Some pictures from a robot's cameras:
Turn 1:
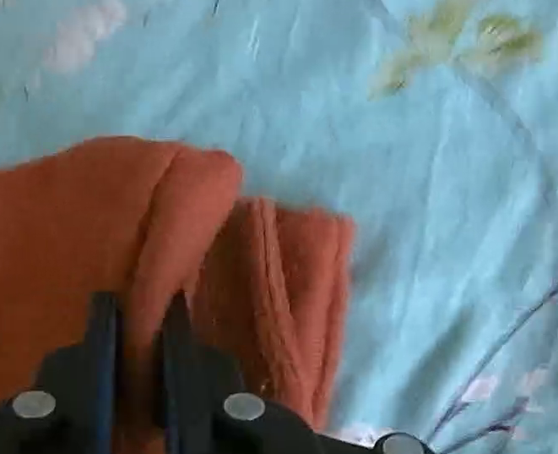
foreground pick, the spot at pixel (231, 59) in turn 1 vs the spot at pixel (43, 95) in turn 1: The spot at pixel (231, 59) in turn 1.
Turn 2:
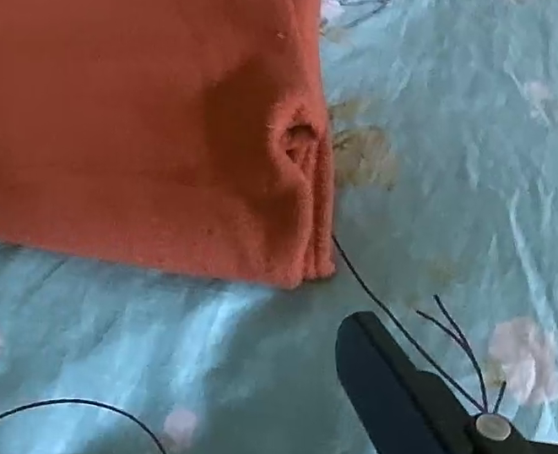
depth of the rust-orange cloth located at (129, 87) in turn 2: 227 millimeters.
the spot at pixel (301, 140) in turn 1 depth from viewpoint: 214 millimeters.
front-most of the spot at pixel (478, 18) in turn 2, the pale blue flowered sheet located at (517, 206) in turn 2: The pale blue flowered sheet located at (517, 206) in turn 2.
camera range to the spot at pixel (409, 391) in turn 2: 91 millimeters.
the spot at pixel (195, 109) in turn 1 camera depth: 243 millimeters.
